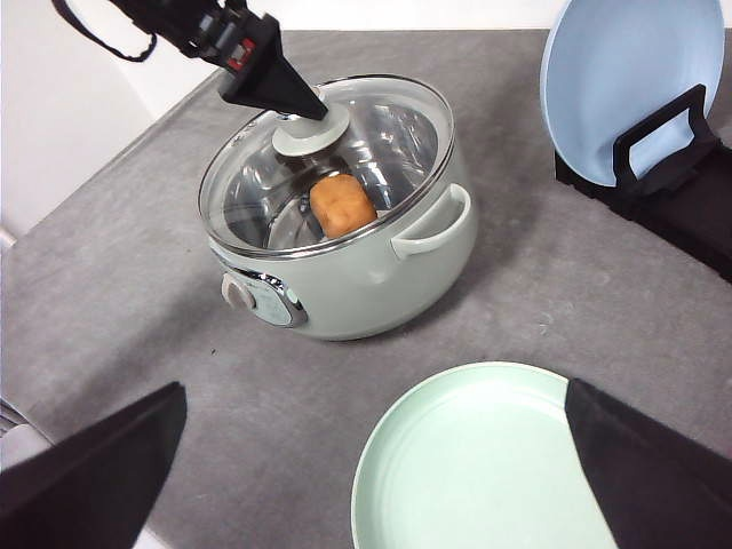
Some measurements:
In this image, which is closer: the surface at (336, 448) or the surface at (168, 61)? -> the surface at (336, 448)
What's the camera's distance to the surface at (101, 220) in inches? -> 30.3 in
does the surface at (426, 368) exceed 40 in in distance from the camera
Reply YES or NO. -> NO
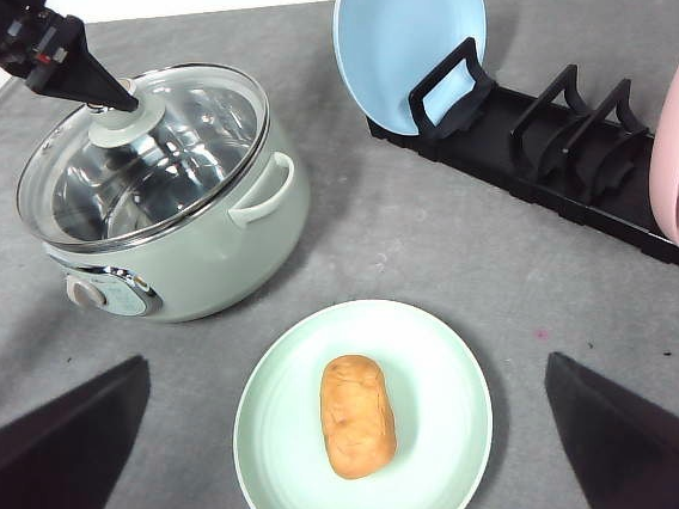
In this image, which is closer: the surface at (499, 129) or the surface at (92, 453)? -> the surface at (92, 453)
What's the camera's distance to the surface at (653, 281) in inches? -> 17.4 in
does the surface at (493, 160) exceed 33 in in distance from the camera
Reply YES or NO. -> NO
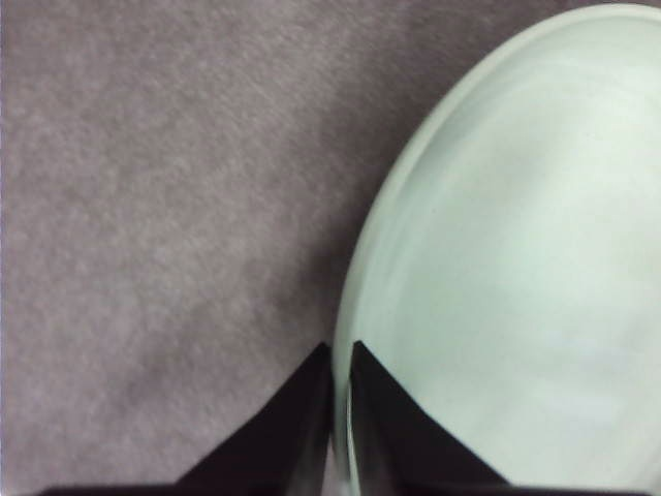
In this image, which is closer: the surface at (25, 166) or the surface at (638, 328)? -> the surface at (25, 166)
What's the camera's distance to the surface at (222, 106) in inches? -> 5.8 in
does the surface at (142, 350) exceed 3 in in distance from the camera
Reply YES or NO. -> YES
